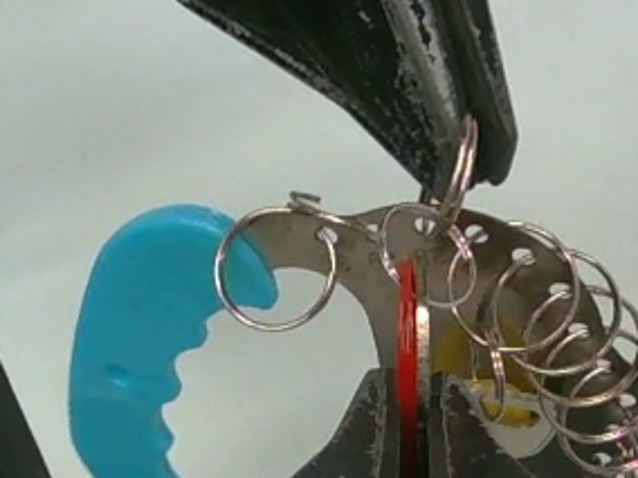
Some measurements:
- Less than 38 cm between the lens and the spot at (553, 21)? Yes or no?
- No.
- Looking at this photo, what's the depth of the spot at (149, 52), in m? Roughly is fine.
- Looks like 0.65 m.
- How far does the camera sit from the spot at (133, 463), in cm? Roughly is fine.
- I'd estimate 21 cm.
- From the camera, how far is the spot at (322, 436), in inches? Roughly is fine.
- It's 17 in away.
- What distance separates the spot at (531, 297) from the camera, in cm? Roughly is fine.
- Its depth is about 16 cm.
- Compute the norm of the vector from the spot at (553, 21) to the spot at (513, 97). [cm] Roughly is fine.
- Approximately 11 cm.
